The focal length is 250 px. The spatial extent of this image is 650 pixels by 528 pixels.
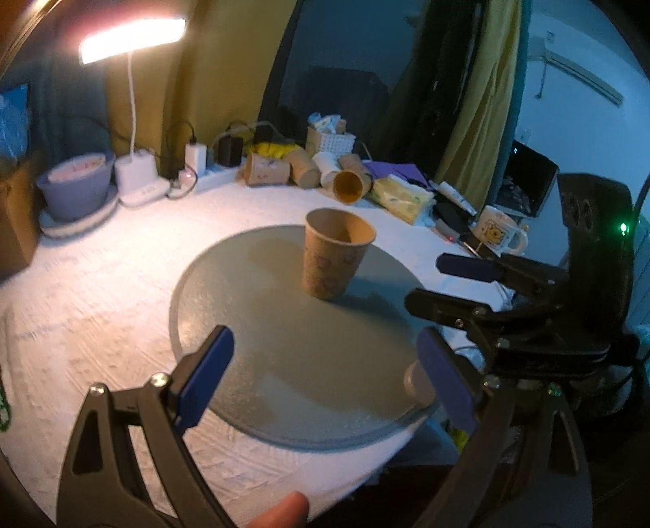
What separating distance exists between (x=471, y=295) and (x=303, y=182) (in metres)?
0.39

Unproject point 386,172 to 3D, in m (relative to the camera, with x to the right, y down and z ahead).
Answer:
(0.173, -0.245, 0.631)

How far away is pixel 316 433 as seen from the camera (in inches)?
6.20

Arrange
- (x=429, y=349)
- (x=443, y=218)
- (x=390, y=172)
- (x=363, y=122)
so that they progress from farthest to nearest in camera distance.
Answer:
(x=363, y=122)
(x=390, y=172)
(x=443, y=218)
(x=429, y=349)

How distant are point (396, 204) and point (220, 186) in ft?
1.18

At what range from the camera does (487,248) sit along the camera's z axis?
464mm

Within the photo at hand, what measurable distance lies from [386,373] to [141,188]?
0.49 meters

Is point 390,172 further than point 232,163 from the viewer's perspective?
Yes

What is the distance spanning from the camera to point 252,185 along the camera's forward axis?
476 mm

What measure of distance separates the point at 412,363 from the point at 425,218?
1.217 feet

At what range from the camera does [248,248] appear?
1.044 ft

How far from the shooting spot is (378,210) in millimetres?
502

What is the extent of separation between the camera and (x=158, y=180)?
15.57 inches

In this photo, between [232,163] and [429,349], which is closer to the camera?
[429,349]

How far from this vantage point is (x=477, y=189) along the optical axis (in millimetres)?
1005

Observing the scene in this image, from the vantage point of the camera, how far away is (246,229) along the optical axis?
1.167 ft

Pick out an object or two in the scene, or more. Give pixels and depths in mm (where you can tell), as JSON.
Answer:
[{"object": "brown paper cup", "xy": [333, 253], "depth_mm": 226}, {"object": "round grey glass plate", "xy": [284, 385]}]

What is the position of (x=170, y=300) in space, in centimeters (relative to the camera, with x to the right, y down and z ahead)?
(-15.9, 3.9, 22.3)
